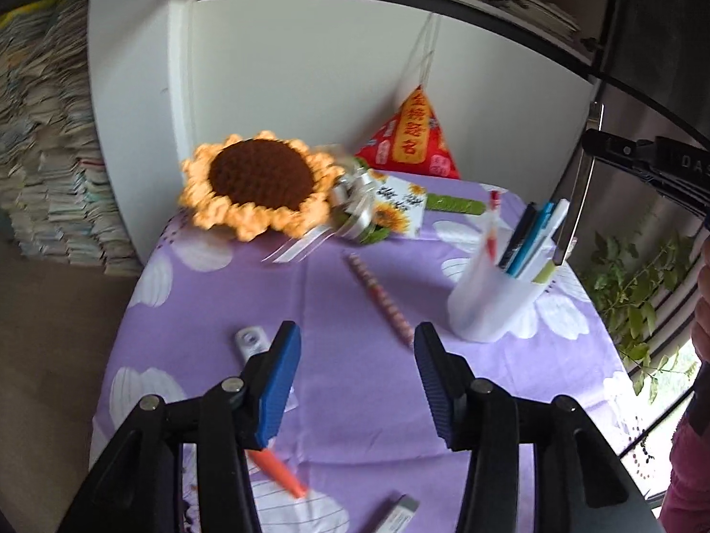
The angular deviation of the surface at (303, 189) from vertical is 36°.
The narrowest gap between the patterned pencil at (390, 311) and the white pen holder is 4.0 cm.
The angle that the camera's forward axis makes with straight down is 44°.
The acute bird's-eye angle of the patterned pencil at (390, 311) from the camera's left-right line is 61°.
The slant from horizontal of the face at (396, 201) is 9°.
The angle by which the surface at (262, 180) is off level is 38°.
